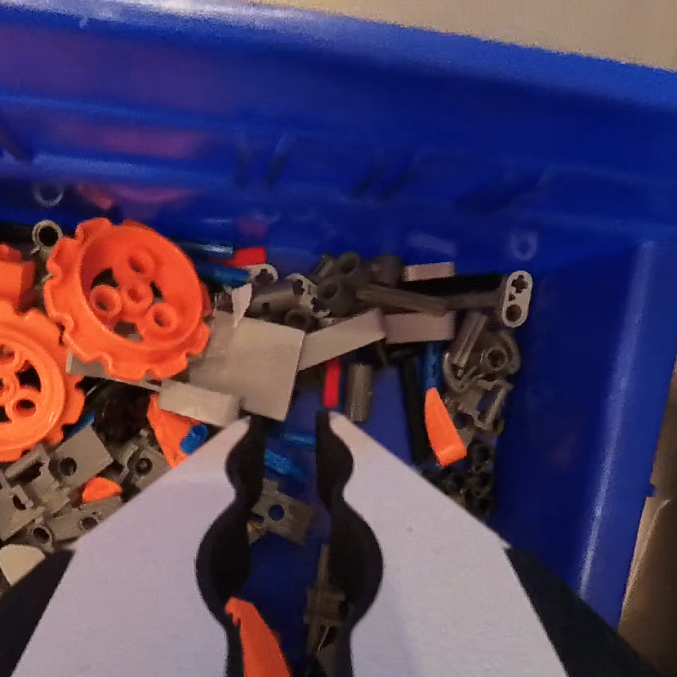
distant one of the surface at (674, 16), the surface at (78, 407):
the surface at (674, 16)
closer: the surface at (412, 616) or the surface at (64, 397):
the surface at (412, 616)
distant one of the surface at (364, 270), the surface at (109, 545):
the surface at (364, 270)
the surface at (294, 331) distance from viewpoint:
17.2 centimetres
